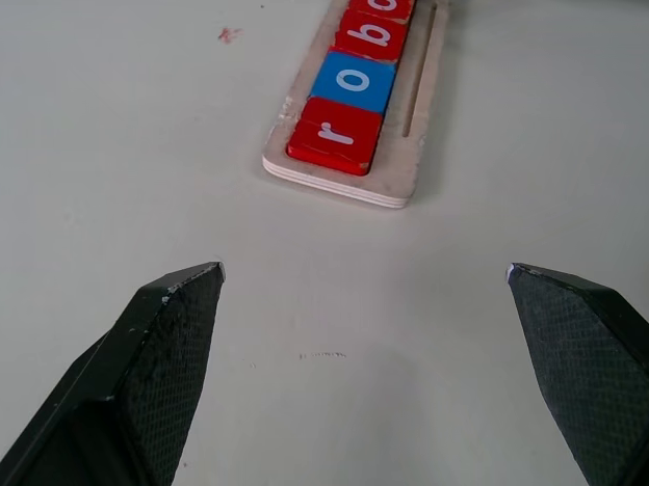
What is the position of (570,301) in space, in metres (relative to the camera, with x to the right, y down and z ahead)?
(0.047, 0.011, 0.077)

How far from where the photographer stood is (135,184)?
0.495 ft

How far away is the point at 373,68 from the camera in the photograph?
180 millimetres

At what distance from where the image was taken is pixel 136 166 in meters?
0.154

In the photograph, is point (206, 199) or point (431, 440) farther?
point (206, 199)

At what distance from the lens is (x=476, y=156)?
6.59 inches

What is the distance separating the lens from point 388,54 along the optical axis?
184mm

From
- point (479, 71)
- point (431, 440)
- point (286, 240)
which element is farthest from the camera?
point (479, 71)

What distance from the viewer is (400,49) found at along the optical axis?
188 millimetres

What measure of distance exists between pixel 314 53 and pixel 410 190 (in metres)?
0.080

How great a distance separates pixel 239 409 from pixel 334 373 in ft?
0.096

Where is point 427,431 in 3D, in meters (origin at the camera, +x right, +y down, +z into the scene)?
(0.029, 0.054, 0.116)

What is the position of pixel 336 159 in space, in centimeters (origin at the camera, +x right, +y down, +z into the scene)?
(0.4, -3.1, 15.3)

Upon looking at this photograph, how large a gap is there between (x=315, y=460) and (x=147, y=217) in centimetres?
9.7

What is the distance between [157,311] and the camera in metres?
0.068

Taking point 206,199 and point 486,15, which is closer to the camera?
point 206,199

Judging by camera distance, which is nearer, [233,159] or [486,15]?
[233,159]

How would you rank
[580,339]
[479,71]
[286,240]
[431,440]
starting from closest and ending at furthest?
[580,339] → [431,440] → [286,240] → [479,71]

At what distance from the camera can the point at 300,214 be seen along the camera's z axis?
0.491 ft

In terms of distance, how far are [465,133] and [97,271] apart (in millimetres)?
150

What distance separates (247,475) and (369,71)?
15.9cm

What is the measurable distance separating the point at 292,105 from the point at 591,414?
0.143m

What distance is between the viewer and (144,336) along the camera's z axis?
6.3cm
